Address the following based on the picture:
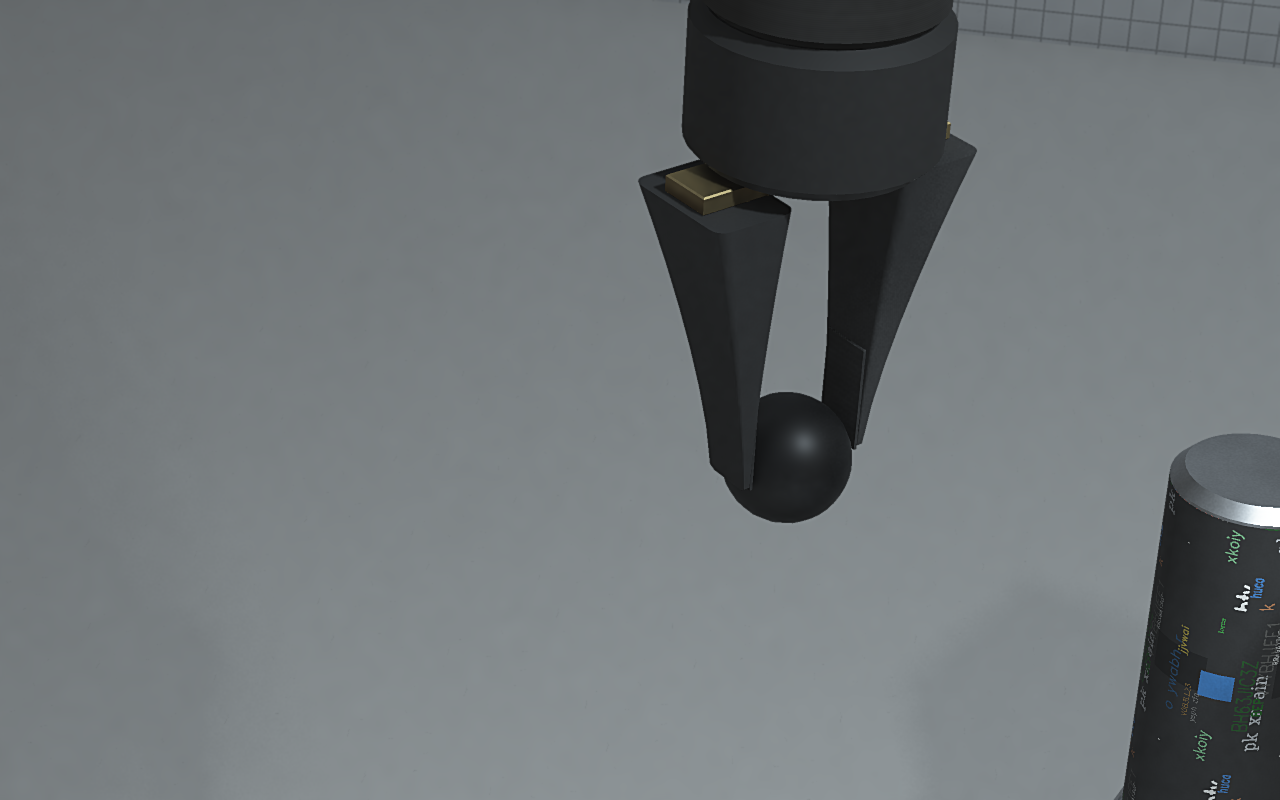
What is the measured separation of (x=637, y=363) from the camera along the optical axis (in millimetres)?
3023

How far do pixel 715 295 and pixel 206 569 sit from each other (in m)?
1.93

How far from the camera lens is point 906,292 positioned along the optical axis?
789mm

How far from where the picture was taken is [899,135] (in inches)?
28.14

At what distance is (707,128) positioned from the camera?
0.73 metres

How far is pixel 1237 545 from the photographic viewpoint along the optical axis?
744mm

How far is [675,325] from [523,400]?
27.2 centimetres

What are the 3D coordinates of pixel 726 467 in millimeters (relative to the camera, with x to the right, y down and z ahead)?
(28, 22, 796)

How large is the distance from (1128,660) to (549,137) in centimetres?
145.0

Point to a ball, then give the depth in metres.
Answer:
(796, 459), 0.791 metres

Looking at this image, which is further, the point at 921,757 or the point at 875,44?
the point at 921,757

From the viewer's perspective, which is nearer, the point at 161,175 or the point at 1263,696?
the point at 1263,696

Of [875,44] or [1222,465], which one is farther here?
[1222,465]

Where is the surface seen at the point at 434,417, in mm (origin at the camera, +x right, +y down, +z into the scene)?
(-238, 20, 2894)

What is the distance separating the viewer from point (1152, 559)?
2.66m

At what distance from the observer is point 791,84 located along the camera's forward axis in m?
0.70

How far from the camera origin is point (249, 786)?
2280mm

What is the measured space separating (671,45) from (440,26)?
1.239 ft
